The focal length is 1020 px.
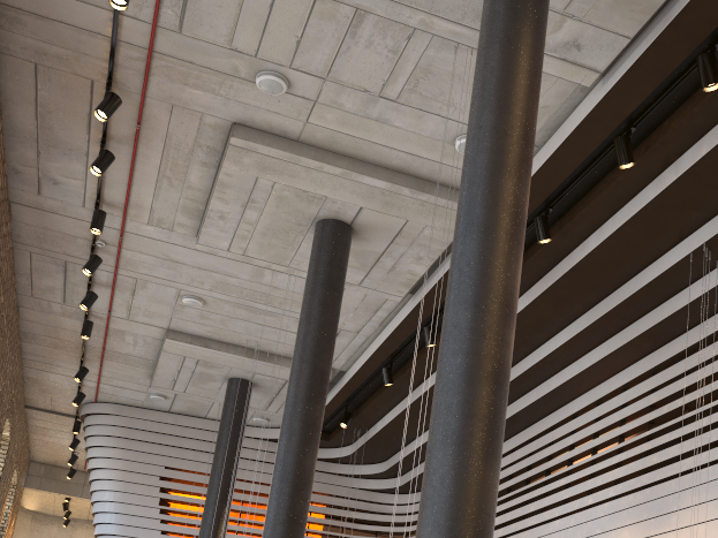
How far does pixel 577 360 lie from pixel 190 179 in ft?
15.1

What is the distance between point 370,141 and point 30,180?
3.75m

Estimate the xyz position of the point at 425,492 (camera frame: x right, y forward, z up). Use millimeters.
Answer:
(319, 4778, -1065)

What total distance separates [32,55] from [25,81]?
40cm

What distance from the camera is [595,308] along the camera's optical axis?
10380mm

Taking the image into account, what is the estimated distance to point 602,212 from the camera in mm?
9149

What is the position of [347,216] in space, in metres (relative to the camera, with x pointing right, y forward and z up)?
(-0.11, 10.03, 0.50)

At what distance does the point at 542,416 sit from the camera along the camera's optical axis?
12.7 metres

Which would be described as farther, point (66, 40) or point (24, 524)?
point (24, 524)

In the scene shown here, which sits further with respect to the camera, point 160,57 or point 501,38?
point 160,57

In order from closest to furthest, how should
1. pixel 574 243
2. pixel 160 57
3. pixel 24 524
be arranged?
pixel 160 57
pixel 574 243
pixel 24 524

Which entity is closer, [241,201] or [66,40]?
[66,40]

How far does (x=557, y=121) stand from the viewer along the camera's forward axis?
8.40m

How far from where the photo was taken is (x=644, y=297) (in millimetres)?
9697

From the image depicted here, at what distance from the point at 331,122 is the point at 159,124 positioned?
158cm

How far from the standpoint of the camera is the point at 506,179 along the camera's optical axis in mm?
5414

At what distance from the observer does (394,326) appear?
481 inches

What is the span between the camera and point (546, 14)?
600cm

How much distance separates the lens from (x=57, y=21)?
8.29 meters

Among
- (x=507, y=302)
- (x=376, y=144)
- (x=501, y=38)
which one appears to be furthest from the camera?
(x=376, y=144)

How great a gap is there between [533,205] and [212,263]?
13.6ft

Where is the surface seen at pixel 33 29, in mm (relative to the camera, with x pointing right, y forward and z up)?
(-2508, 8426, 1816)

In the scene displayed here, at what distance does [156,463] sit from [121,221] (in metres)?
7.10
